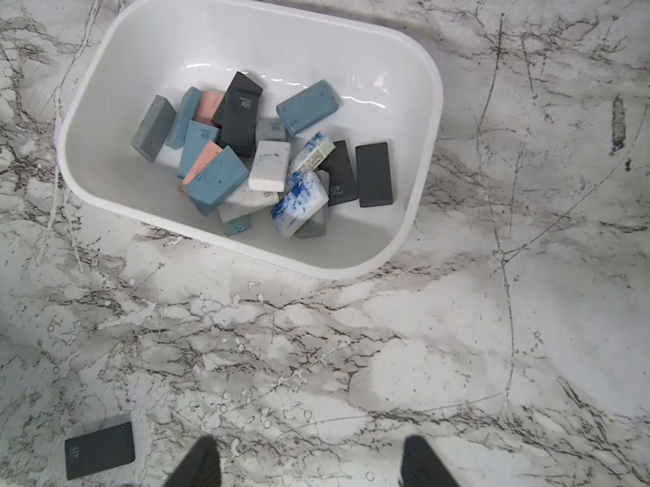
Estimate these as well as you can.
**Question:** Would pushing the black eraser at pixel (371, 157) away from the white eraser at pixel (271, 154) send it rightward in this image?
**Answer:** yes

**Question:** With x counting up from the image's left edge, would assigning the black eraser at pixel (371, 157)'s x to the white eraser at pixel (271, 154) by mistake give an x that is too large or too small?
**Answer:** too large

